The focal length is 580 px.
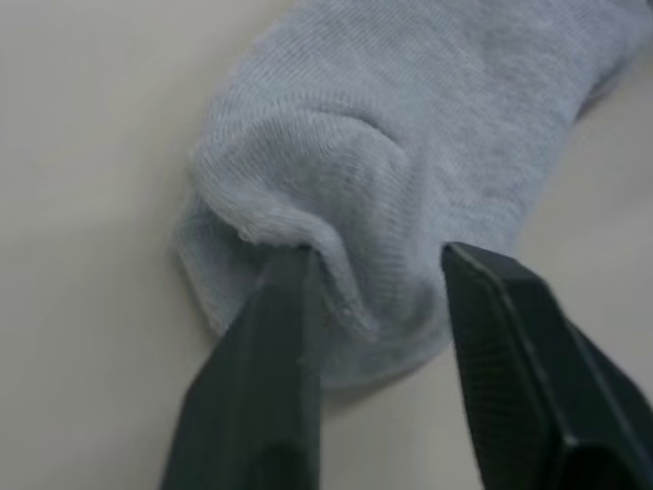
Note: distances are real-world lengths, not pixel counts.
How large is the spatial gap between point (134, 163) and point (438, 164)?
0.215 ft

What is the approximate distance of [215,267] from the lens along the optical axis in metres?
0.105

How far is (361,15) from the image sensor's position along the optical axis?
137 millimetres

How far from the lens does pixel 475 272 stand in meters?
0.082

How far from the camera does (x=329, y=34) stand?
13.0 cm

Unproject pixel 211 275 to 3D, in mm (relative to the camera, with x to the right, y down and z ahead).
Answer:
(-21, 5, 105)

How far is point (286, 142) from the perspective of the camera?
100 millimetres

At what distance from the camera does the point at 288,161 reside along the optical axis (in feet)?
0.328

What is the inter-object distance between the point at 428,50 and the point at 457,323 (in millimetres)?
83

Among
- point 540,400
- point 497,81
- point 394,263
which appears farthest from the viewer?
point 497,81

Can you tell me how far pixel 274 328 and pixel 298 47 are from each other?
7.6 centimetres

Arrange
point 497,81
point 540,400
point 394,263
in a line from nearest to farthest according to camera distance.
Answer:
point 540,400
point 394,263
point 497,81

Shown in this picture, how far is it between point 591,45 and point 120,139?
0.130 metres

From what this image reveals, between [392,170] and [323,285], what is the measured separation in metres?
0.024

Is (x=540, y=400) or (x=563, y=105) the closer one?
(x=540, y=400)

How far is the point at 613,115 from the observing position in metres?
0.168

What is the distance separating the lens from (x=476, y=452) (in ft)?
0.272

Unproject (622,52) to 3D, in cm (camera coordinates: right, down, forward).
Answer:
(8.6, -5.6, 16.5)

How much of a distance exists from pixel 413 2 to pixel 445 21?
1.0 centimetres

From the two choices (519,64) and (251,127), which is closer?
(251,127)

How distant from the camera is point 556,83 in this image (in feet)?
0.500

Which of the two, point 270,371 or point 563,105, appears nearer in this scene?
point 270,371

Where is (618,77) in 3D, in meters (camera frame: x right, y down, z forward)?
(0.087, -0.050, 0.170)
